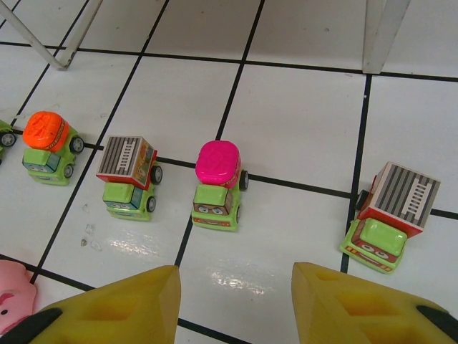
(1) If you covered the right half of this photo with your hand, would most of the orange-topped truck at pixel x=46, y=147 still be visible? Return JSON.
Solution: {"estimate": "yes"}
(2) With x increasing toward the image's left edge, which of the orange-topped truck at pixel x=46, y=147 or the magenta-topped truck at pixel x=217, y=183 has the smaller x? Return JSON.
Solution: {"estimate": "the magenta-topped truck"}
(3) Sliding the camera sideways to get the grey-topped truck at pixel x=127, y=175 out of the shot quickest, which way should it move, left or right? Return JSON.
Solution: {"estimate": "right"}
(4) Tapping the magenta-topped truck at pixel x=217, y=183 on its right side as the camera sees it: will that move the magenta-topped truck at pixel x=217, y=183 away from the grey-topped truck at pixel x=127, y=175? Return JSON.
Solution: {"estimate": "no"}
